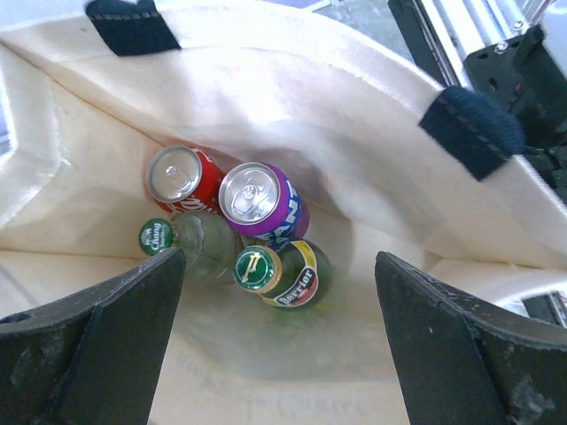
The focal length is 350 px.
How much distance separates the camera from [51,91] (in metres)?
0.203

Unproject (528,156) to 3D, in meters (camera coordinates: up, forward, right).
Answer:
(0.059, 0.347, 0.248)

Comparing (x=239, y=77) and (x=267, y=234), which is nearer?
(x=239, y=77)

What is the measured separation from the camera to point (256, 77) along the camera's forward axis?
0.683 feet

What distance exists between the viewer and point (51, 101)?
201 mm

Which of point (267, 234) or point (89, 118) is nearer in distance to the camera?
point (89, 118)

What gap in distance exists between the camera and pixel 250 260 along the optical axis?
0.663 ft

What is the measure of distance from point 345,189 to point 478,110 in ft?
0.656

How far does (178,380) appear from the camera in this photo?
0.192 meters

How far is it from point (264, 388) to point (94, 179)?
0.589 feet

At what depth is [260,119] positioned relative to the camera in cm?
25.4

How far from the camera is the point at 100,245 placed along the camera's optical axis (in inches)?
11.31

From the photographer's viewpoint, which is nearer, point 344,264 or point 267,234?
point 267,234

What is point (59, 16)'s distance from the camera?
0.573 ft

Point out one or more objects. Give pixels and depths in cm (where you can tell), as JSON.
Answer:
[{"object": "purple fanta can", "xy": [258, 198], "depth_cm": 28.8}, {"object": "chang bottle", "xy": [177, 240], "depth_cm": 24.6}, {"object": "perrier bottle", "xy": [283, 274]}, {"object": "red coca-cola can", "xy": [182, 177], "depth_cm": 31.2}]

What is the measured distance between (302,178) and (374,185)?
0.269ft

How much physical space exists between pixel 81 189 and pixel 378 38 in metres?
0.372

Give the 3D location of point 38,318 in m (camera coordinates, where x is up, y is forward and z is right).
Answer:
(-0.023, 0.076, -0.054)
